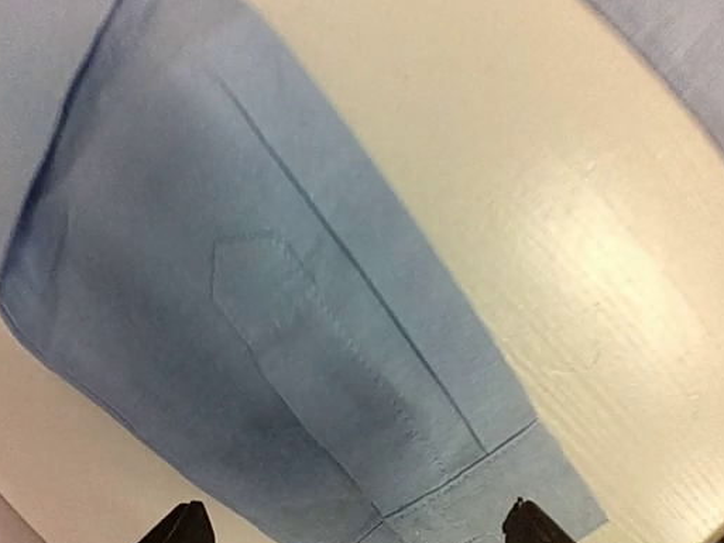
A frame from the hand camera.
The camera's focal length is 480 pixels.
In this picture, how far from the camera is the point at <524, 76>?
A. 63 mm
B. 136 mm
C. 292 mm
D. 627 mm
B

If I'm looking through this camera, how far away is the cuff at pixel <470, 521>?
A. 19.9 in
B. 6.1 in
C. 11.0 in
B

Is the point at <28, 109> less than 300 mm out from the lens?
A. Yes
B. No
A

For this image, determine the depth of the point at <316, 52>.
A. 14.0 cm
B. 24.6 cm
A

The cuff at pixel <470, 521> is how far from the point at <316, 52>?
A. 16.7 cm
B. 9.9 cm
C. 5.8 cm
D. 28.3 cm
A

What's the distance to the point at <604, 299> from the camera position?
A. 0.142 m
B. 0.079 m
A

